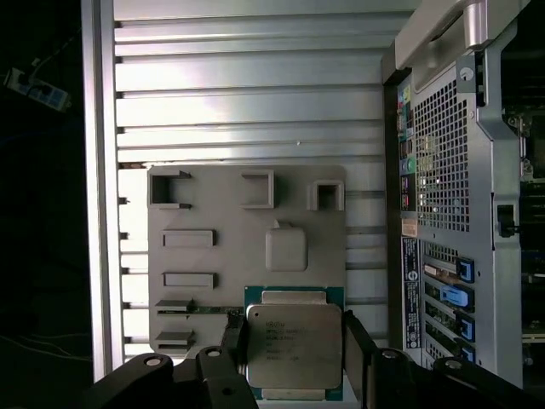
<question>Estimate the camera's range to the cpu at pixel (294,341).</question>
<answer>149 millimeters</answer>
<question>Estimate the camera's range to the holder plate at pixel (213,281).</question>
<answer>362 millimeters</answer>
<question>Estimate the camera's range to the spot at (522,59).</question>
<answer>348 millimeters</answer>
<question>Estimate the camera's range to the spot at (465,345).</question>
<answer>237 millimeters</answer>
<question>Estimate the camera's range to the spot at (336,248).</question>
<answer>371 millimeters</answer>
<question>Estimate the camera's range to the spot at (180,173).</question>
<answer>336 millimeters</answer>
